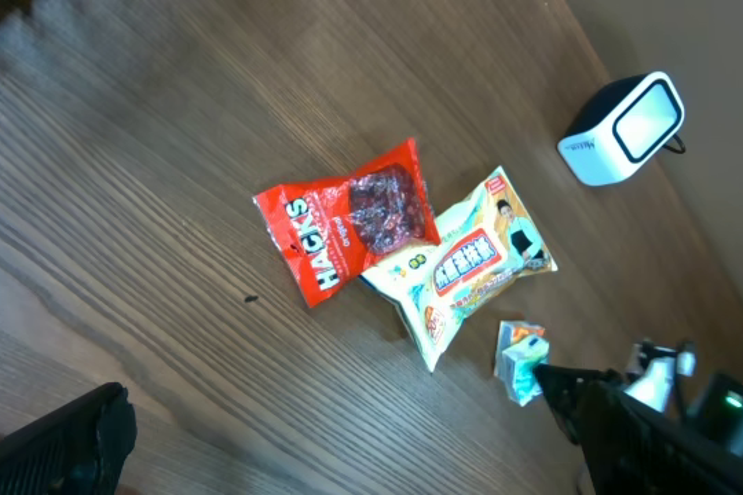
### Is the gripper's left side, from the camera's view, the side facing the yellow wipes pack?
no

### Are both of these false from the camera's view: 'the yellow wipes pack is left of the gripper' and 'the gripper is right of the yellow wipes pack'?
yes

